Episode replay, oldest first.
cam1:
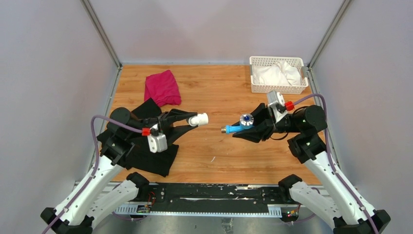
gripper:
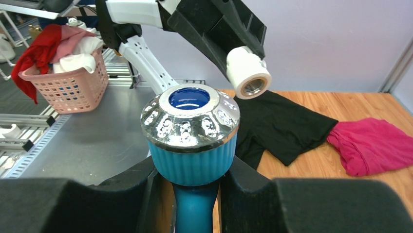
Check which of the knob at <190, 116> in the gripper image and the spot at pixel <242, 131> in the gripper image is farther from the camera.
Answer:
spot at pixel <242, 131> in the gripper image
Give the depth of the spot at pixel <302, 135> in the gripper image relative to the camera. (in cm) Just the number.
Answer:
61.2
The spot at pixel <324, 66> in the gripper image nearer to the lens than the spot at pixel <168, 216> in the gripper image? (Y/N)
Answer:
N
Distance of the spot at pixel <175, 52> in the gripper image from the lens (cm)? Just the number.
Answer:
81.9
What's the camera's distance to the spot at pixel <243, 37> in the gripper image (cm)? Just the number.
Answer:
21.9
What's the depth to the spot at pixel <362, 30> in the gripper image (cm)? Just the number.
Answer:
70.1
